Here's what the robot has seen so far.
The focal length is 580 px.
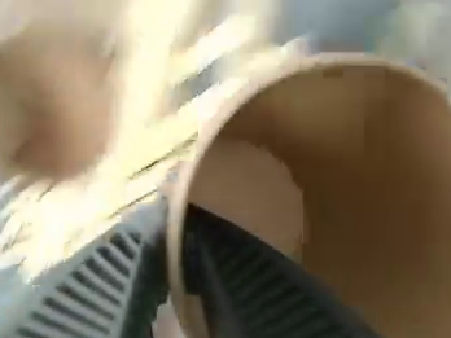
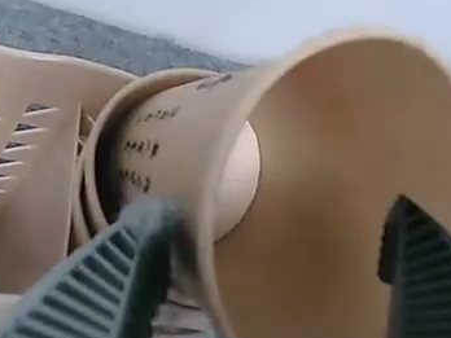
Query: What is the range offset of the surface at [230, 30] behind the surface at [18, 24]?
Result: 5.7 cm.
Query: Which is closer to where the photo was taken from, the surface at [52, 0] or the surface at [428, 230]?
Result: The surface at [428, 230].
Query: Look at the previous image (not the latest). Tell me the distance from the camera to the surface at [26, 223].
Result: 33.4 cm.
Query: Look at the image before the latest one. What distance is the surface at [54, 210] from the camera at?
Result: 31.9 cm.
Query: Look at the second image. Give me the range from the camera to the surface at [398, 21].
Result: 43.2 cm.
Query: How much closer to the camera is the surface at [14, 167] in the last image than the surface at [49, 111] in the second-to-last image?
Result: 6.5 cm.
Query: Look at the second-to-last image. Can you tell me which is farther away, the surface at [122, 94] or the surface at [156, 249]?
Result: The surface at [122, 94].
